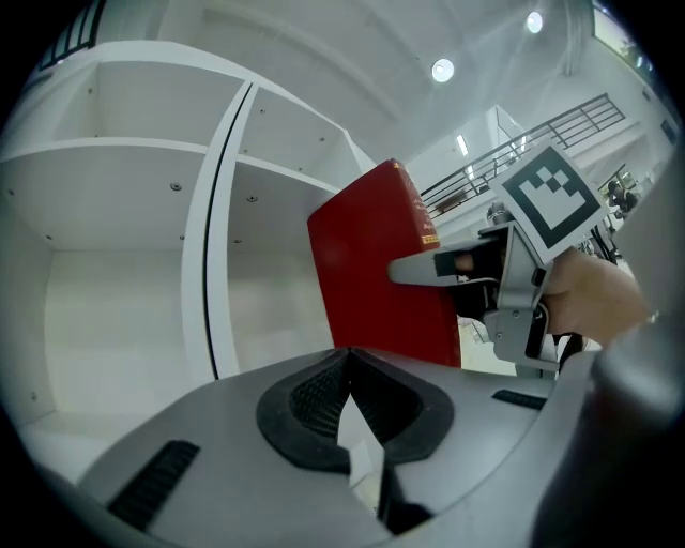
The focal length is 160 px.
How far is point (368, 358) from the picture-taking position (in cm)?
9.1

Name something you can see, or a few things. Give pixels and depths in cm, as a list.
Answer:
- book (375,279): 18.5 cm

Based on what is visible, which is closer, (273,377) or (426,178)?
(273,377)

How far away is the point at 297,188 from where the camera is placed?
20.6 cm

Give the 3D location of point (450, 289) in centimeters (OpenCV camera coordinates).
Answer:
(11.0, 1.9, 14.9)

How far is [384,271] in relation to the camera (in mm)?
176

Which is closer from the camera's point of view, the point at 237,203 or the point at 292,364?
the point at 292,364

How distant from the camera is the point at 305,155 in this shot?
426mm

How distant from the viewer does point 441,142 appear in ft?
10.69

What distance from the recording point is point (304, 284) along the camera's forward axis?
416 mm

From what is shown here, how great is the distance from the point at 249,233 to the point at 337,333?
235 mm

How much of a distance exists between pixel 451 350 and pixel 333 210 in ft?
0.74

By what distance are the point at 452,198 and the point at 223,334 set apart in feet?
15.40

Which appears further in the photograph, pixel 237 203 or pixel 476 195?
pixel 476 195

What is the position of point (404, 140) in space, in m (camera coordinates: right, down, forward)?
(1.482, -3.233, 3.218)

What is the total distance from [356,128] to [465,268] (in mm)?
4142

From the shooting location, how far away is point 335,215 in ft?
0.73

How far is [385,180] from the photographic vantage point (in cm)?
17.1
